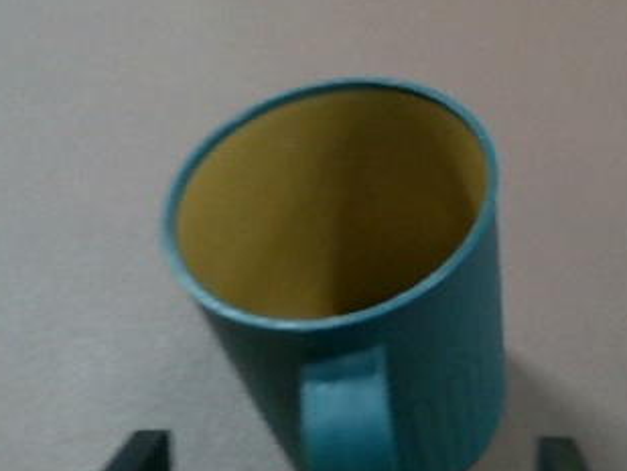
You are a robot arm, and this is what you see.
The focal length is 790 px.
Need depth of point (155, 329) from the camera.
about 0.300 metres
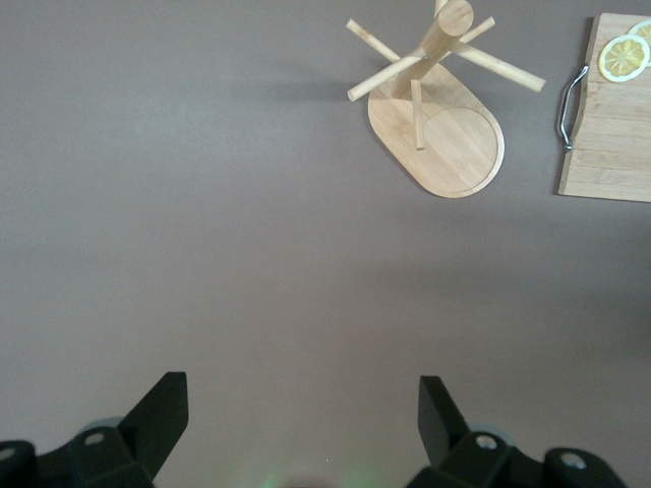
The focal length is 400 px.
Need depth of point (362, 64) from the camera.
about 0.552 metres
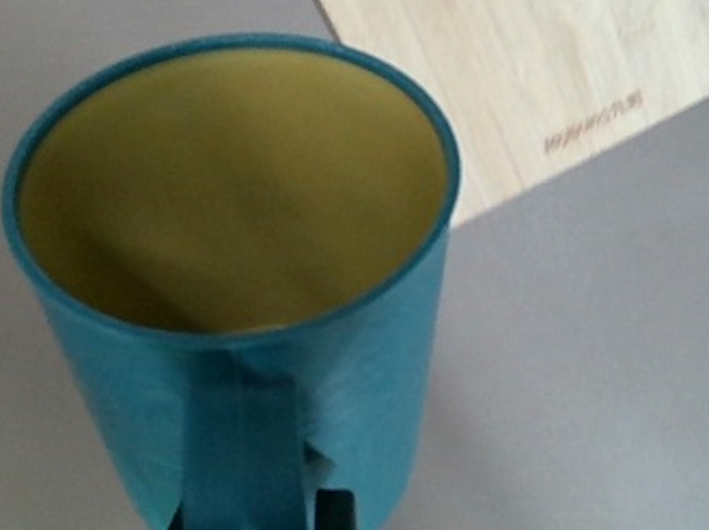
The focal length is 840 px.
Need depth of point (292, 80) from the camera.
about 0.168 metres
